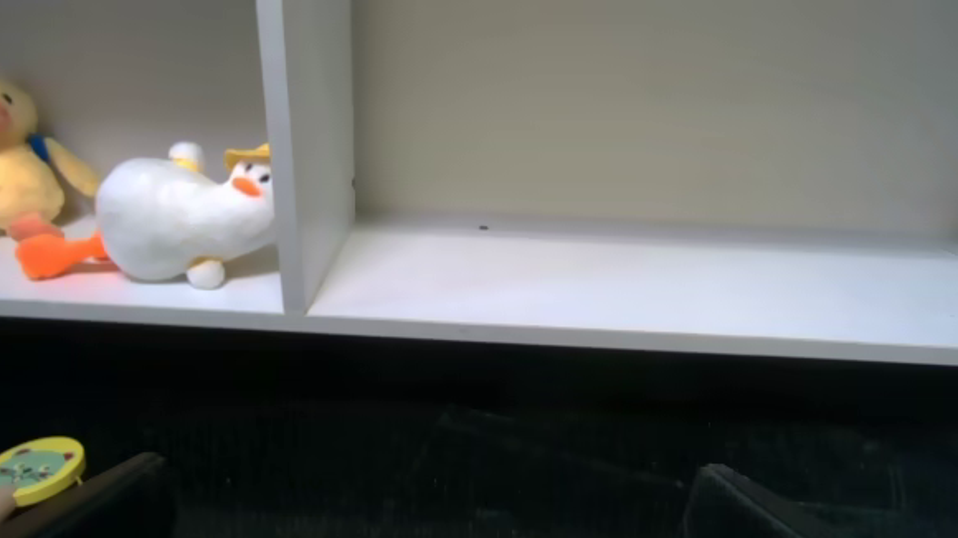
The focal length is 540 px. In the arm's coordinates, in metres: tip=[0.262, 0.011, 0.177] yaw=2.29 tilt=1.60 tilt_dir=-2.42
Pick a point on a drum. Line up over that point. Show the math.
Drum: pixel (22, 472)
Going straight down, the gripper lands: below the picture
Gap right in the picture ≈ -0.229 m
Gap up in the picture ≈ 0.142 m
Picture right, in the arm's axes = (cos(yaw), sin(yaw)) = (cos(2.29), sin(2.29)) = (-0.659, 0.752)
Picture up, in the arm's axes = (-sin(yaw), cos(yaw)) = (-0.752, -0.659)
Move = gap right × picture right + gap up × picture up = -0.229 × (-0.659, 0.752) + 0.142 × (-0.752, -0.659) = (0.044, -0.266) m
New position = tip + move = (0.262, 0.011) + (0.044, -0.266) = (0.306, -0.255) m
Length of the move = √(0.044² + (-0.266)²) = 0.270 m
Lined up already (within 0.02 m)? 0.270 ≥ 0.02, so no
